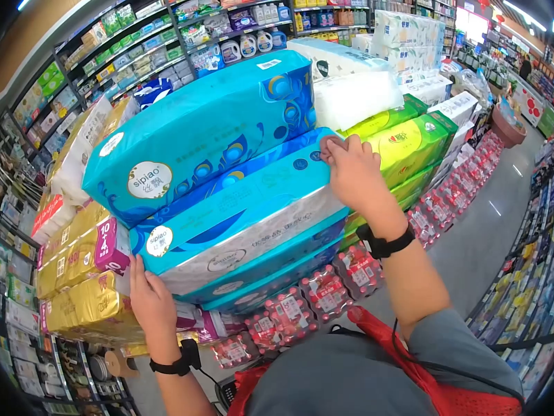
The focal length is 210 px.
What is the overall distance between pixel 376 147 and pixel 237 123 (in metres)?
0.43

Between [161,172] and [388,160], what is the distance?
582 mm

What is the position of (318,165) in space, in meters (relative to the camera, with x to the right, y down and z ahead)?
(0.082, -0.083, 0.411)

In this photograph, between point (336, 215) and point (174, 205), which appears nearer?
point (174, 205)

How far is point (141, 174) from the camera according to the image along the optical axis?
341 millimetres

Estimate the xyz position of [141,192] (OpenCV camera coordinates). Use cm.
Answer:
(-27.3, -2.9, 36.4)

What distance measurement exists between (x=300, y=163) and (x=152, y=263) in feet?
1.21

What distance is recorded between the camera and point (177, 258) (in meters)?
0.36

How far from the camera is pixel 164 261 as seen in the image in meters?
0.37

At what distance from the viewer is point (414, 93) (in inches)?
30.70

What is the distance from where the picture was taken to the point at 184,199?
42.7cm

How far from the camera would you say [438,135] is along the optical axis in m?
0.58

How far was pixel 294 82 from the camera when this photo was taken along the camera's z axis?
352 mm

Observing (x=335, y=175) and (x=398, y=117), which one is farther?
(x=398, y=117)

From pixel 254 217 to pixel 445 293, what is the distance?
0.38 m

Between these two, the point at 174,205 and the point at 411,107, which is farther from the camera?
the point at 411,107

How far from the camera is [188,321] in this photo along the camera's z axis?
1.721ft

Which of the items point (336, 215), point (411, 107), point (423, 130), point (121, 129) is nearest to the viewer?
point (121, 129)

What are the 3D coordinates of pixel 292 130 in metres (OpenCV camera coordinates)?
(0.033, -0.170, 0.443)

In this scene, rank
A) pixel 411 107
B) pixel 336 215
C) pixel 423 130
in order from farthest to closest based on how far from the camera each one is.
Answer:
1. pixel 411 107
2. pixel 423 130
3. pixel 336 215

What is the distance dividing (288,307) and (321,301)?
0.14 m

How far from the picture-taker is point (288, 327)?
2.643ft

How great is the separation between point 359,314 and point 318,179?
17.53 inches
